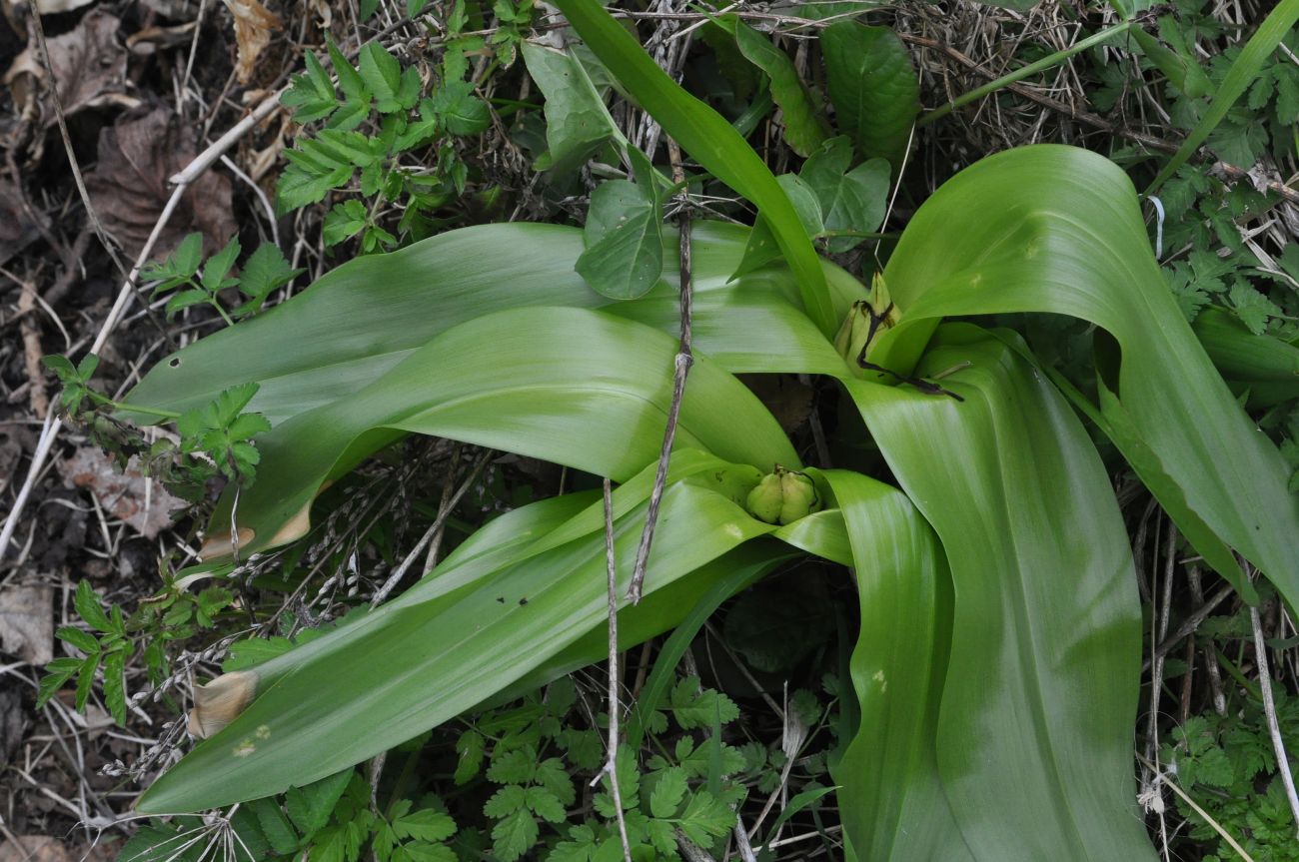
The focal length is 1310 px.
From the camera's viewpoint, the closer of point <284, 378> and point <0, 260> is point <284, 378>.
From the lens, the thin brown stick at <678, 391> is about 43.2 centimetres away.
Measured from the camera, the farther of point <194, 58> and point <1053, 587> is point <194, 58>.
